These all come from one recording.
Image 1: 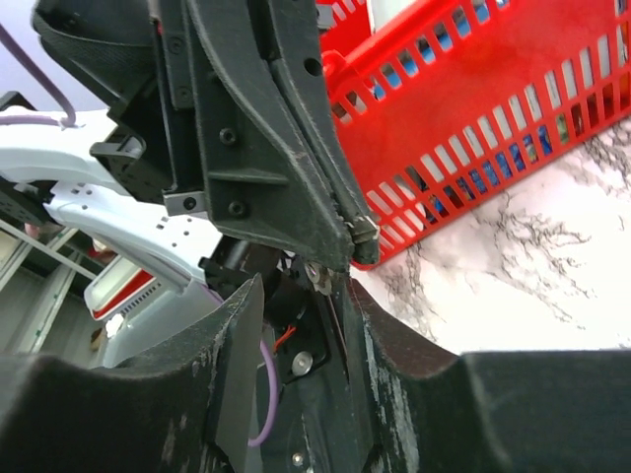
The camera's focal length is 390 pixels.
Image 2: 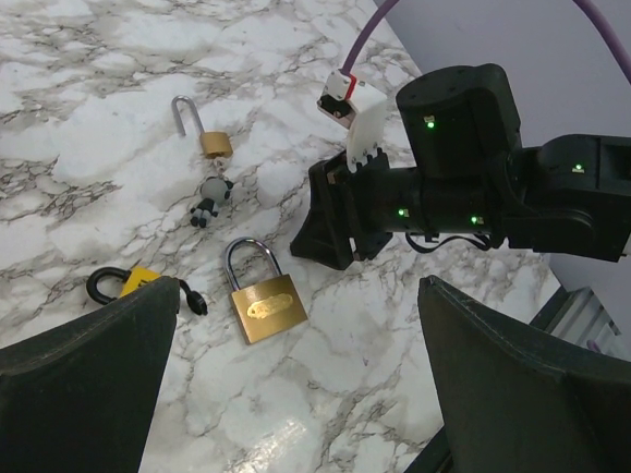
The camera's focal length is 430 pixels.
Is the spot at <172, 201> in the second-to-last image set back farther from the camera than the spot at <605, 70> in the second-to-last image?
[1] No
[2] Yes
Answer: [1]
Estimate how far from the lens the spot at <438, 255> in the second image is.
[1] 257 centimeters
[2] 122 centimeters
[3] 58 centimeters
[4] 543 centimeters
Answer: [3]
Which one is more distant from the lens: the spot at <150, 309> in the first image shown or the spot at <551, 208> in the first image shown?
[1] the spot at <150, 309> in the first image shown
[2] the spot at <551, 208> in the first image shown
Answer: [1]
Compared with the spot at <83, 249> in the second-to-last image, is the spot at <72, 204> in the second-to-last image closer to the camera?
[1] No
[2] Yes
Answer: [2]
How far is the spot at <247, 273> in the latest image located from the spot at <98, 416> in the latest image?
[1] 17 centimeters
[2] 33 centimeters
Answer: [2]
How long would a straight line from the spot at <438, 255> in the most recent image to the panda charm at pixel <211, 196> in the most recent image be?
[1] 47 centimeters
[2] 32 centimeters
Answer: [2]
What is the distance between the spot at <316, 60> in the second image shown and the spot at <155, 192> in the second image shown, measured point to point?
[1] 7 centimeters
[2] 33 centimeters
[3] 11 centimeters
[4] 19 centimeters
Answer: [2]
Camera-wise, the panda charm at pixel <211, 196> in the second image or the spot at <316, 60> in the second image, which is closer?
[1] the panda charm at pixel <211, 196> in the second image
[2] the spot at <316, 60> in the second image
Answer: [1]
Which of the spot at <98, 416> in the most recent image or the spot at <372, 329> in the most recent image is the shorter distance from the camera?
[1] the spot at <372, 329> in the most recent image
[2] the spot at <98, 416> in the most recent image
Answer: [2]
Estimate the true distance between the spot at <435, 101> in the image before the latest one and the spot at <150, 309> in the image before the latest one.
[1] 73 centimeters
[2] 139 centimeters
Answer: [1]
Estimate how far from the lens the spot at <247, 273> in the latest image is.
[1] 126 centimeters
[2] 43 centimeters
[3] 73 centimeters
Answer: [2]
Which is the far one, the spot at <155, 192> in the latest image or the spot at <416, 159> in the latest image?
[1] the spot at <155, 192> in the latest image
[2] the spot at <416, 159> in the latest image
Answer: [1]
